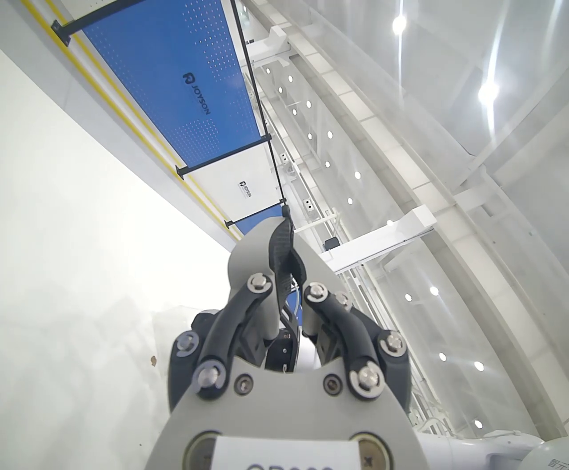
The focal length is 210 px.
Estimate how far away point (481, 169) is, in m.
3.000
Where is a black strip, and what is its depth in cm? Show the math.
Pixel: (265, 137)
Opposite edges: (177, 173), (270, 139)
Span in pixels = sqrt((270 - 177)^2 + (173 - 139)^2) = 99 px
True span: about 118.3 cm
Depth = focal length * true span / span in pixels = 210 * 118.3 / 99 = 250.9 cm
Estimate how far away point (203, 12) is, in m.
1.133
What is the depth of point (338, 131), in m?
5.494
